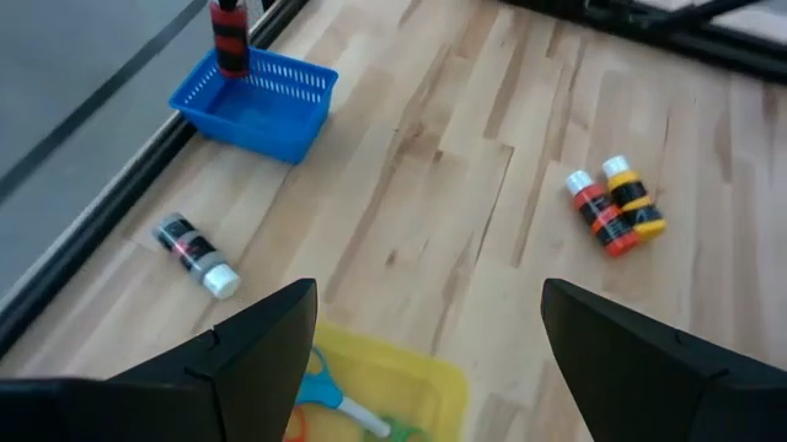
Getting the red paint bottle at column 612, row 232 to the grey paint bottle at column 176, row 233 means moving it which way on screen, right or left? left
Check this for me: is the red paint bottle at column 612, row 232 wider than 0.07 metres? no
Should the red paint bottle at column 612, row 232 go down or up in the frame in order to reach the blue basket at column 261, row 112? up
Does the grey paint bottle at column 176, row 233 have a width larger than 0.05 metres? no
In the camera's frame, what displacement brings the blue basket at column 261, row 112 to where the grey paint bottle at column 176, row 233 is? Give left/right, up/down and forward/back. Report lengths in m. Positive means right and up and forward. -0.043, -0.148, -0.113
